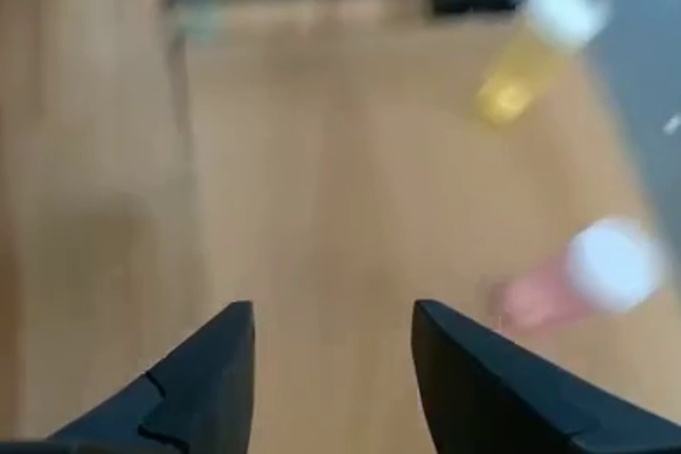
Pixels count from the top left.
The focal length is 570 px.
[request] Suppose another picture is butted against this photo's right edge. Is the pink bottle near (605, 275) nearer that shared border than the opposite edge?
[reply] yes
[request] In a Cartesian frame with y pointing up over the image, would subtracting the y of the pink bottle near (605, 275) from the y of the yellow bottle near (563, 16) give a negative or positive number?
[reply] positive
[request] To centre the pink bottle near (605, 275) in the next shot, should the wrist yaw left or right?
[reply] right
[request] If fog creeps into the image from the top edge, which of the yellow bottle near (563, 16) or the pink bottle near (605, 275) is swallowed first?
[reply] the yellow bottle
[request] Starting from the middle of the photo, should the arm slide right or left to touch the yellow bottle near (563, 16)?
[reply] right
